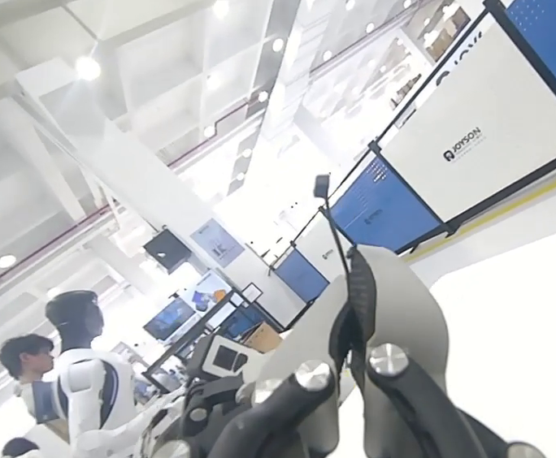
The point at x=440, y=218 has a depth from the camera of 311.0 cm.
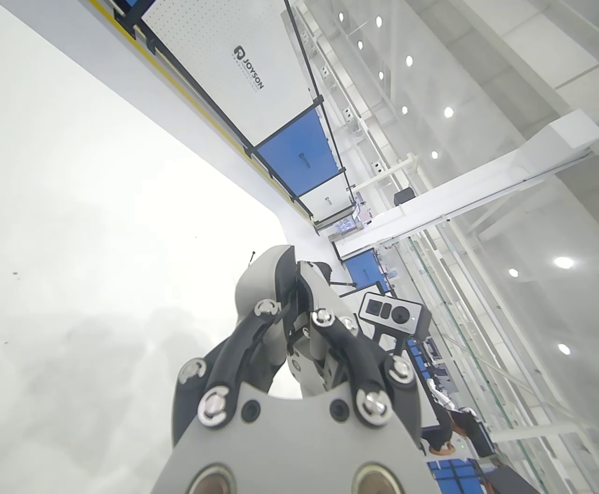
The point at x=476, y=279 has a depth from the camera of 416.5 cm.
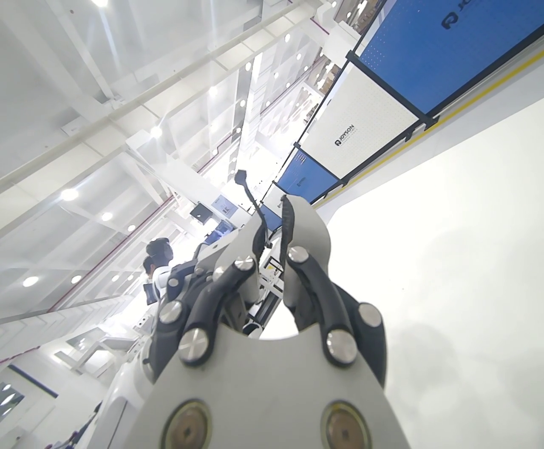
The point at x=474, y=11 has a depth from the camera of 135.4 cm.
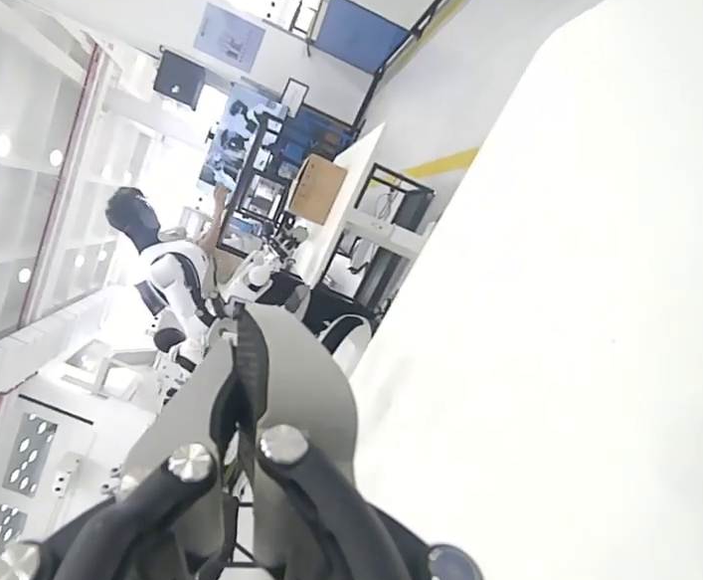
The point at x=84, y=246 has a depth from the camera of 544.7 cm.
